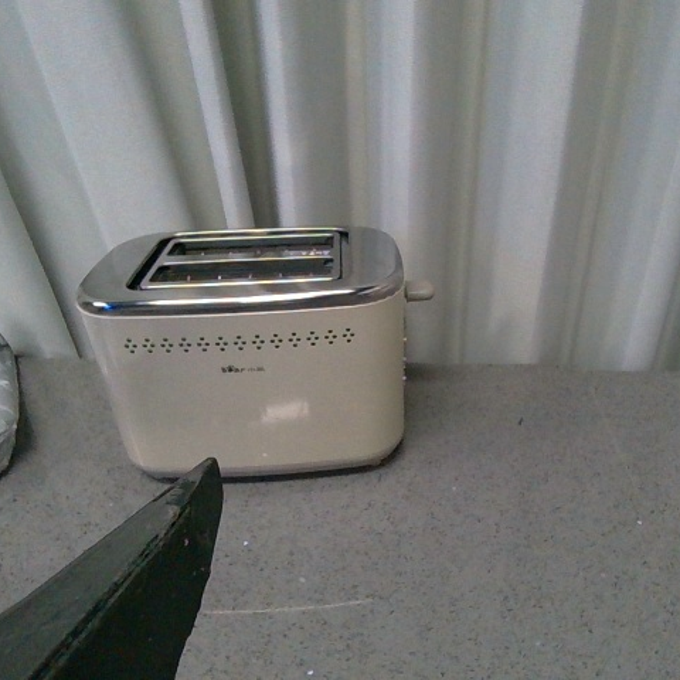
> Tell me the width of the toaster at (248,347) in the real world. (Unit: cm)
roughly 24.1 centimeters
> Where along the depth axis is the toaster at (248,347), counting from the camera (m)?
roughly 0.422 meters
